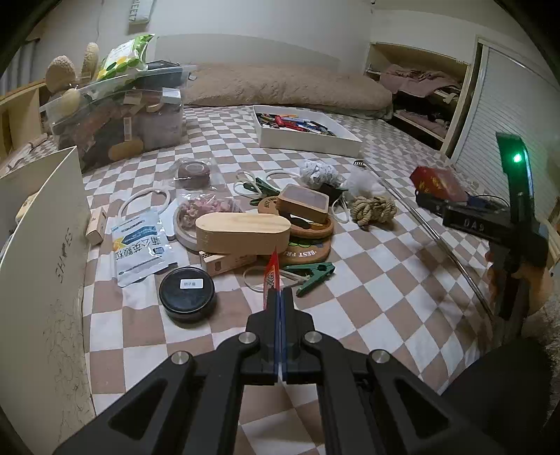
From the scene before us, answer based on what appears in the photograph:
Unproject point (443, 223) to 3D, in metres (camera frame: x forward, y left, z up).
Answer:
(0.151, -0.150, 0.015)

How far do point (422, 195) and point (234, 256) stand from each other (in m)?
0.22

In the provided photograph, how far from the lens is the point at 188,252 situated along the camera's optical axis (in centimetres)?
21.4

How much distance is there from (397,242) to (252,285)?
0.22 metres

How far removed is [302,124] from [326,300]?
0.65m

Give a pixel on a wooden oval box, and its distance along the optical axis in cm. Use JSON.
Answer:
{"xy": [242, 232], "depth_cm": 18.6}

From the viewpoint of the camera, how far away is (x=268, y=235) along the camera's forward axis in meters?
0.19

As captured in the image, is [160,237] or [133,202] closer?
[160,237]

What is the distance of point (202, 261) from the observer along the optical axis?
0.631 feet

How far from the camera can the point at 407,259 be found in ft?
0.83

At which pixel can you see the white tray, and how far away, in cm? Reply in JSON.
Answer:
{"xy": [307, 142], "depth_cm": 47.8}

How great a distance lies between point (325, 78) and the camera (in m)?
0.91

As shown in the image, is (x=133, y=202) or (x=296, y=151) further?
(x=296, y=151)

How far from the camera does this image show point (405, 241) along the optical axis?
28.3cm

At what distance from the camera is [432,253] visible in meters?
0.27

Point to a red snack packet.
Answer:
(272, 272)

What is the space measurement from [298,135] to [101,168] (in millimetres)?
466

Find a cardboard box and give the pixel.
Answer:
[38,245]

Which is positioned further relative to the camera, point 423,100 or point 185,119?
point 423,100

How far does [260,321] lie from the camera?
9.5cm

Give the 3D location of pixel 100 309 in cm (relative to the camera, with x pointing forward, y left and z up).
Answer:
(14.2, 16.5, -6.5)

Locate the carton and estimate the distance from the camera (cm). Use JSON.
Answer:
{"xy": [437, 180], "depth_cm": 19.7}
